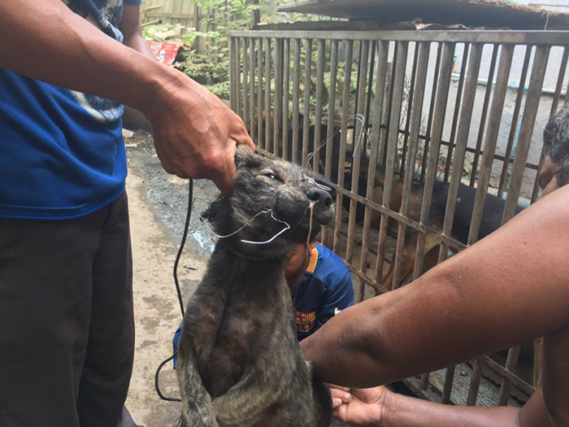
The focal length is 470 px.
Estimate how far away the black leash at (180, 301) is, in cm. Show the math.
Opposite edges: (189, 179), (174, 401)
True span: about 30.3 cm
Span in pixels = sqrt((189 - 174)^2 + (401 - 179)^2) = 223 px
Distance = focal length * true span / span in pixels = 470 * 30.3 / 223 = 63.9 cm
